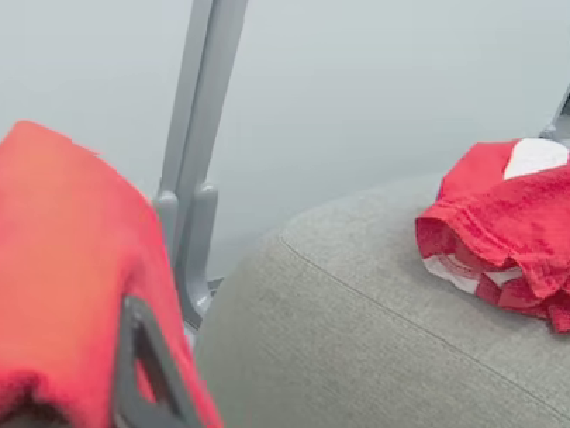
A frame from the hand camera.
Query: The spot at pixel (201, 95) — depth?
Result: about 81.2 cm
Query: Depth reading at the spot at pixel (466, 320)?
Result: about 51.1 cm
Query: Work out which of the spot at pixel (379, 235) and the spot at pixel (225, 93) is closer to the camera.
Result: the spot at pixel (379, 235)
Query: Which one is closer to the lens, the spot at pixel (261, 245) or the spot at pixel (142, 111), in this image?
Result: the spot at pixel (261, 245)
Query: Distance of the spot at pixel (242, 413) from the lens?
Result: about 57.0 cm
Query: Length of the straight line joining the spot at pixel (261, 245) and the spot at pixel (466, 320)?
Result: about 17.3 cm
